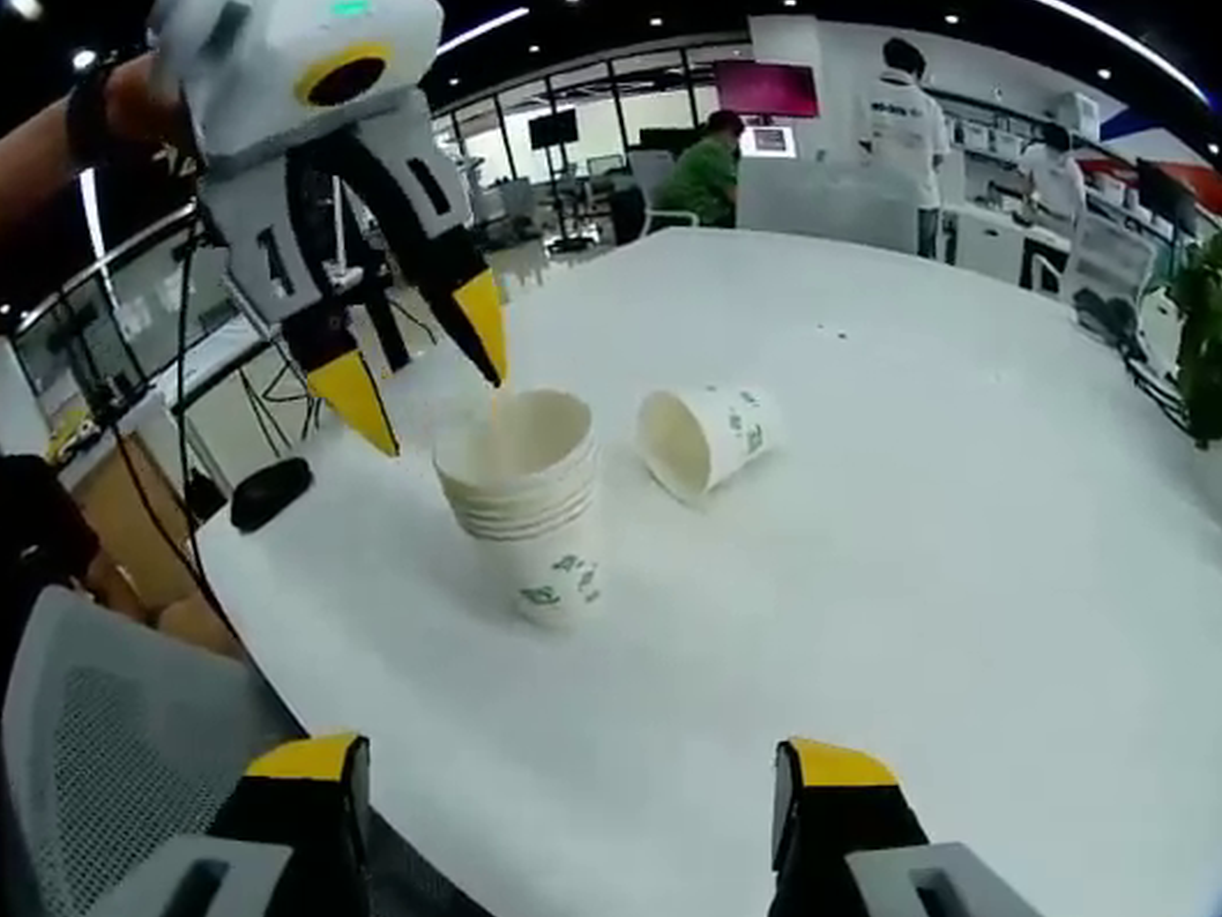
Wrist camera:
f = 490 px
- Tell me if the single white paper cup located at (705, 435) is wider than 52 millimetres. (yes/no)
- yes
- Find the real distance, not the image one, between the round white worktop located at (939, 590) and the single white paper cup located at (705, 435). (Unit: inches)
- 7.0 inches
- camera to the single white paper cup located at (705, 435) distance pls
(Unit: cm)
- 28.8 centimetres
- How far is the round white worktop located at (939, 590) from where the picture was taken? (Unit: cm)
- 22.5 centimetres
